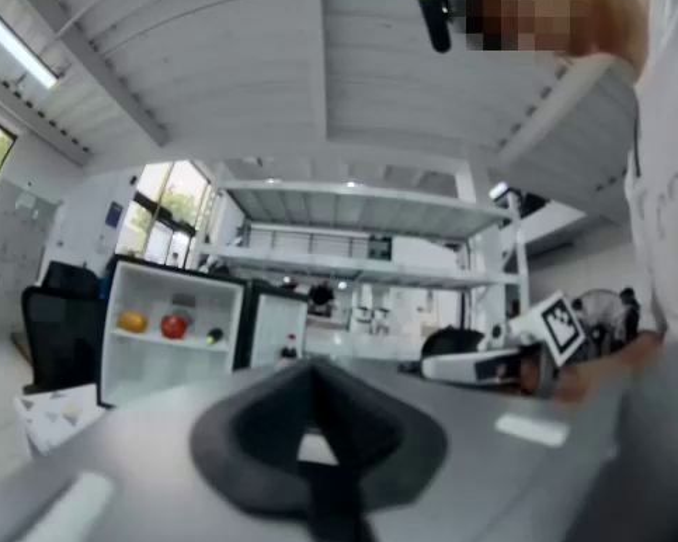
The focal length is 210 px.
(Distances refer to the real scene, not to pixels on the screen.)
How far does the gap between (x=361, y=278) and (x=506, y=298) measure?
47.23 inches

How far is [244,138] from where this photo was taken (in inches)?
70.86

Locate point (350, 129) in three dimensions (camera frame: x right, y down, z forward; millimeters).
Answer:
(139, -1352, 1796)

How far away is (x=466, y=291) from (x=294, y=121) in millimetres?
2194

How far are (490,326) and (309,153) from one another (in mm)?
2188

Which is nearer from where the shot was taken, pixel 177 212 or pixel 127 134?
pixel 127 134

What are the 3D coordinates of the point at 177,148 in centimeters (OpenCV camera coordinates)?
(-182.0, -140.4, 176.6)

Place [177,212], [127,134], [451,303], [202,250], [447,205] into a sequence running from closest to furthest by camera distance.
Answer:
[202,250]
[447,205]
[127,134]
[451,303]
[177,212]

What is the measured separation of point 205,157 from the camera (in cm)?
185.2

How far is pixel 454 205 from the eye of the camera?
118.4 centimetres

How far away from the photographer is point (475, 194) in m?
1.699

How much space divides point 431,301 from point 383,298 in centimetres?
165.6

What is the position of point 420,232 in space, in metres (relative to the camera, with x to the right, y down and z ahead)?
(0.669, -0.307, 1.683)

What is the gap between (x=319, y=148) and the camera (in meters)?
1.805

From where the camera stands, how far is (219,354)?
70.1 centimetres

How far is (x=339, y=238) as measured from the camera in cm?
612.0

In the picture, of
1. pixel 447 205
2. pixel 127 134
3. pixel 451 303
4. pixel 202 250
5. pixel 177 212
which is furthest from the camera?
pixel 177 212

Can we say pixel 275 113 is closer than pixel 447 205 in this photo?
No

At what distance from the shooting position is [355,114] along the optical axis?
1.644 m

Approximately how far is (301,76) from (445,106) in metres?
1.235

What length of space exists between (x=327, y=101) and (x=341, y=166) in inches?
87.97

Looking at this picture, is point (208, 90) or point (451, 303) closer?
point (208, 90)

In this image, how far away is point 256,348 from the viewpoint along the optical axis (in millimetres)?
585
